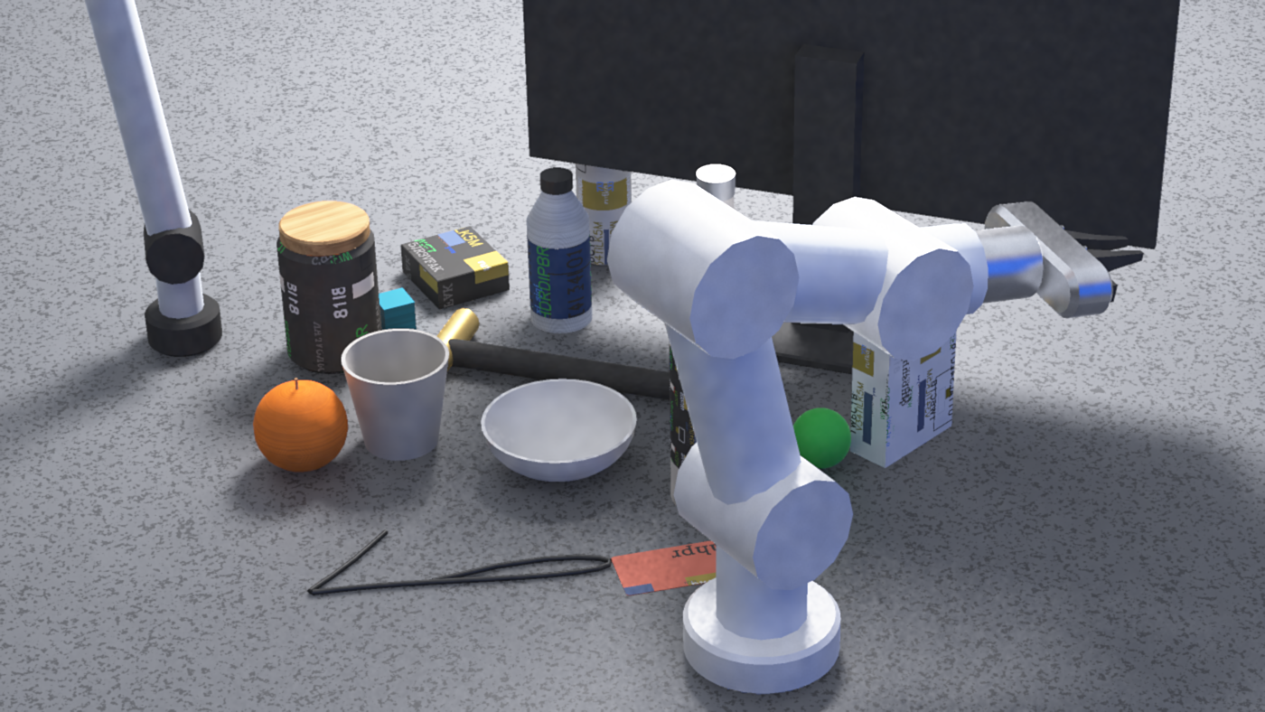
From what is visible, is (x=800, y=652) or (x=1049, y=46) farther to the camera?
(x=1049, y=46)

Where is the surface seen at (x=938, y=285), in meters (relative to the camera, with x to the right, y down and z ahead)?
(0.226, -0.052, 1.935)

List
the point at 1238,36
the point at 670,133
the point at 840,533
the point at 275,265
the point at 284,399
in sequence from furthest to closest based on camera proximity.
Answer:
the point at 1238,36
the point at 275,265
the point at 670,133
the point at 284,399
the point at 840,533

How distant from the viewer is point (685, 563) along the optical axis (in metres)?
2.104

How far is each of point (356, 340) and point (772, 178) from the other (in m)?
0.410

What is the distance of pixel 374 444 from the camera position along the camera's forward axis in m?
2.238

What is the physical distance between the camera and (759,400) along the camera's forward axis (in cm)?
183.8

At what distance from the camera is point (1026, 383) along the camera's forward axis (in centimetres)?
233.0

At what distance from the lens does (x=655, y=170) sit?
2406 millimetres

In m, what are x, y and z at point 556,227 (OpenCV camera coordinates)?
(-0.069, -0.116, 2.365)

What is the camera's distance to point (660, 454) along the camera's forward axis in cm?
224.3

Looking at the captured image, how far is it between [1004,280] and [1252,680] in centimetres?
35.3

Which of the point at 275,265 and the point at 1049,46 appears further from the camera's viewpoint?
the point at 275,265

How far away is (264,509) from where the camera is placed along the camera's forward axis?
85.92 inches

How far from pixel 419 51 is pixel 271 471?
33.58 inches

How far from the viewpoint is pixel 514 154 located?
2.735 metres

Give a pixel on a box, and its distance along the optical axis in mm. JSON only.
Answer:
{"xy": [454, 267], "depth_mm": 2465}

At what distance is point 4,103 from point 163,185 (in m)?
0.622

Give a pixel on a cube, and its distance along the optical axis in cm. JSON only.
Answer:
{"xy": [397, 310], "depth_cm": 240.9}
